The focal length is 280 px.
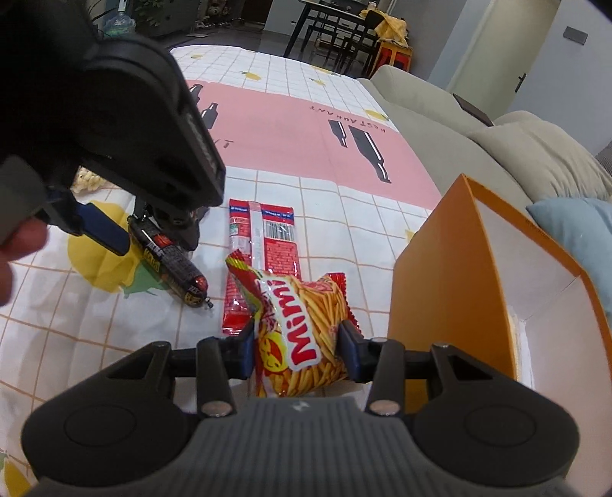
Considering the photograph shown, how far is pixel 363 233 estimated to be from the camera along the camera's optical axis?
0.29 metres

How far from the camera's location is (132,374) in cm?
6.9

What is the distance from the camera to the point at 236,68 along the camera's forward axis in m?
0.56

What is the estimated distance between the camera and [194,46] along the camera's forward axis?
66.9cm

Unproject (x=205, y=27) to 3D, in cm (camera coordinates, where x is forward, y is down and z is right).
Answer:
(292.4, -332.7, -139.8)

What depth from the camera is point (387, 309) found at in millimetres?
233

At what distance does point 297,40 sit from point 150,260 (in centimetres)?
413.8

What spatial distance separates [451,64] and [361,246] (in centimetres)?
250.7

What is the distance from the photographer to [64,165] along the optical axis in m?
0.07

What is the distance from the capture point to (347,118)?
507 mm

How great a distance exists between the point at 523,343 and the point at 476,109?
1.12 meters

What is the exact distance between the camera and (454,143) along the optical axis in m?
0.66

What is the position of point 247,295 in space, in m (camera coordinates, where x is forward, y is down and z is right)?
(0.126, 0.017, -0.025)

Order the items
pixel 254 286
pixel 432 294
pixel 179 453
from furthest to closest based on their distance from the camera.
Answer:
pixel 432 294
pixel 254 286
pixel 179 453

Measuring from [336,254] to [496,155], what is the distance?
0.79 m

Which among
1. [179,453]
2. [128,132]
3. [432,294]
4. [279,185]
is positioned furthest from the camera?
[279,185]

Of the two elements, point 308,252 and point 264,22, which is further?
point 264,22

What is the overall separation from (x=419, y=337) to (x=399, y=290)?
0.231ft

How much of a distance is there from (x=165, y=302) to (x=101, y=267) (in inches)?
2.39

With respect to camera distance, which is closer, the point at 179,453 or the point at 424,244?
the point at 179,453

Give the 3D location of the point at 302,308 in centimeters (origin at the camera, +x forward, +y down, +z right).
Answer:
(12.2, 2.2, 0.0)

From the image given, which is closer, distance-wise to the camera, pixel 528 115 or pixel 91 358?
pixel 91 358

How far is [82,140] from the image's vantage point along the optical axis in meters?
0.07
